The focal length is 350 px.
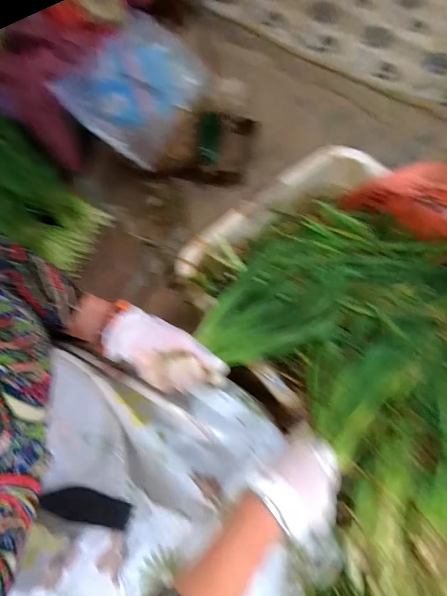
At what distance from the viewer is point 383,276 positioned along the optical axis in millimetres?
737

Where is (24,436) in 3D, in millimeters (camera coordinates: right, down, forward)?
(-148, 102, 260)

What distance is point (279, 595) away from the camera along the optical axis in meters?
0.534

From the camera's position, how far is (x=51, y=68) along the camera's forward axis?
84.6 centimetres

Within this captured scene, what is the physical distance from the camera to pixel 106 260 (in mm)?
1051

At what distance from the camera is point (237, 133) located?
48.55 inches

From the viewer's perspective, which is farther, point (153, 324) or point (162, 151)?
point (162, 151)

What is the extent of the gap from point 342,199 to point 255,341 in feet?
1.708

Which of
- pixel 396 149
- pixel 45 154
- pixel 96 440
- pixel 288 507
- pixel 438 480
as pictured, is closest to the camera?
pixel 288 507

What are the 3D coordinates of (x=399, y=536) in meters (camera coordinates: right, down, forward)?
(0.211, 0.286, 0.420)

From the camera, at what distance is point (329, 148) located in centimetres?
76.1

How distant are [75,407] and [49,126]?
935mm

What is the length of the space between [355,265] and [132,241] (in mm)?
657

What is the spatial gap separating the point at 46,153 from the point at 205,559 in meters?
1.118

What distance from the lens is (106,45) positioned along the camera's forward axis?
91.2cm

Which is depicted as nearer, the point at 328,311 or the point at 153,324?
the point at 153,324

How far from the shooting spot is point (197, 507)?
1.543 ft

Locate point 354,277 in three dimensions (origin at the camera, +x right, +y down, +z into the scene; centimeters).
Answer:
(27.8, -4.4, 74.2)

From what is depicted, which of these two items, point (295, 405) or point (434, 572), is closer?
point (434, 572)

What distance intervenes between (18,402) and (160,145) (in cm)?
99.1

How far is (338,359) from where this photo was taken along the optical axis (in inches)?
24.95

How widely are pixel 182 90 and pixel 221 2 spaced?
66.9 cm

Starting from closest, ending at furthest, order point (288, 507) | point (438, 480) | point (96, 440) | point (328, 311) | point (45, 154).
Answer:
point (288, 507) → point (96, 440) → point (438, 480) → point (328, 311) → point (45, 154)
